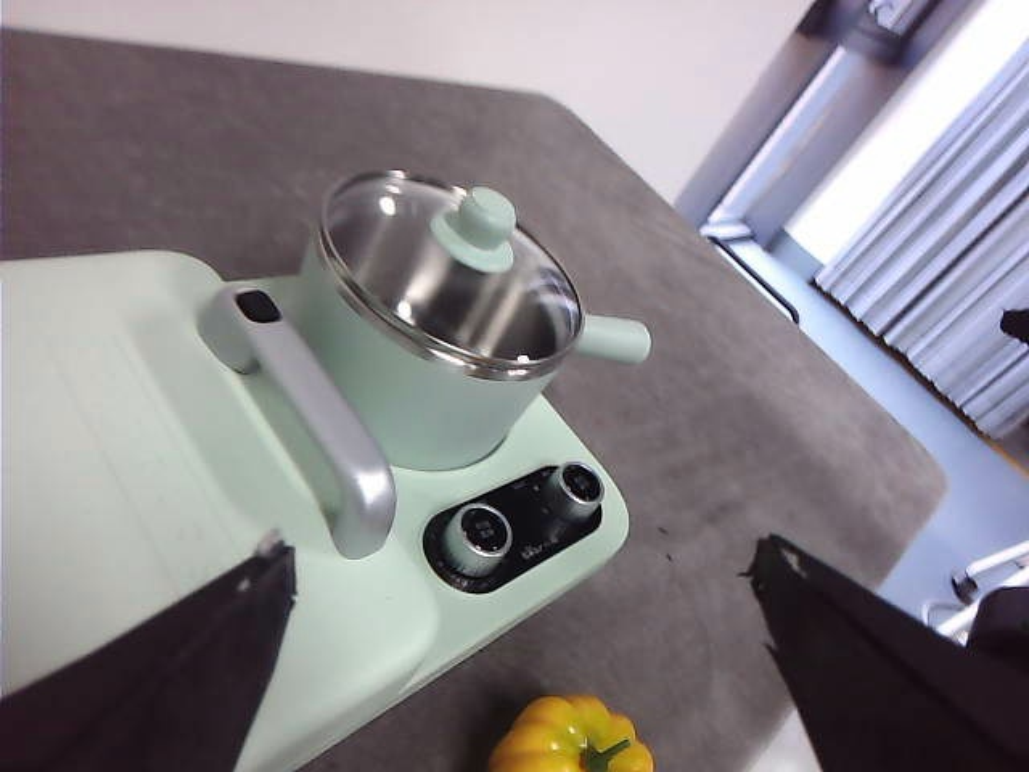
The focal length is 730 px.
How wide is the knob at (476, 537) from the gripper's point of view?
around 3.3 cm

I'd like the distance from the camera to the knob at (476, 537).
around 37.9 cm

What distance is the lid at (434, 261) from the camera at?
around 38.6 cm

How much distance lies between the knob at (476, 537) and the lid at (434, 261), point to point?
around 14.7 cm

